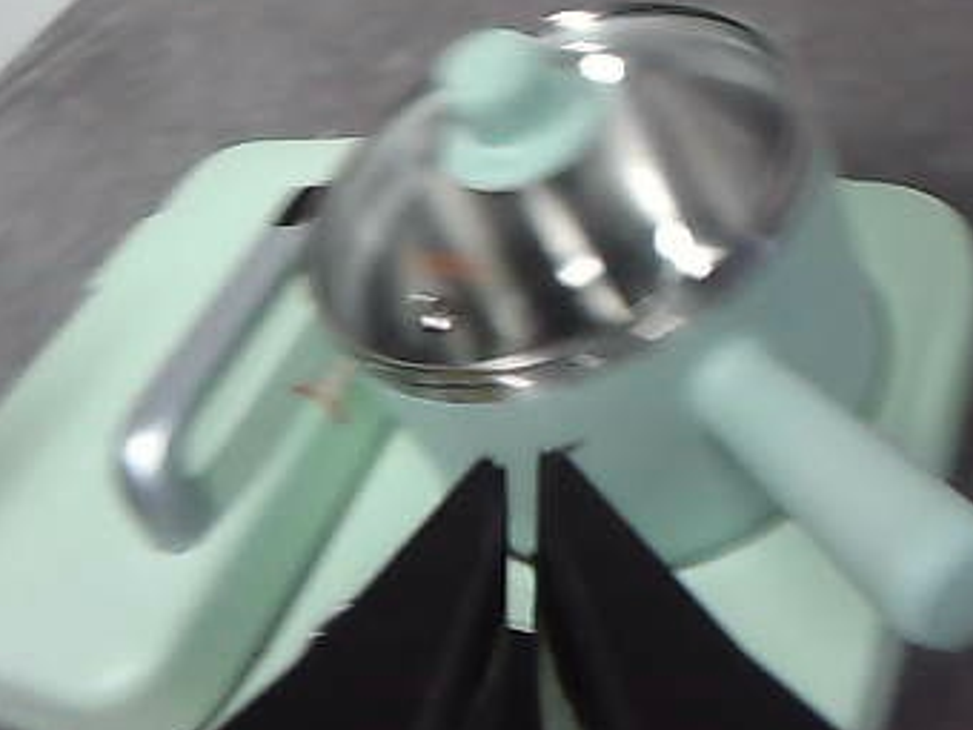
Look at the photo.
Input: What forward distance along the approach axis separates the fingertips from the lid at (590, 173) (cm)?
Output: Approx. 22.7 centimetres
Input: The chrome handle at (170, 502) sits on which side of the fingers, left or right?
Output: Left
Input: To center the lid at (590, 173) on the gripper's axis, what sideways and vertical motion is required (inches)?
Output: 0.8 inches to the right, then 2.0 inches down
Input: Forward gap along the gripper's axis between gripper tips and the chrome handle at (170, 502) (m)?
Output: Approx. 0.230 metres
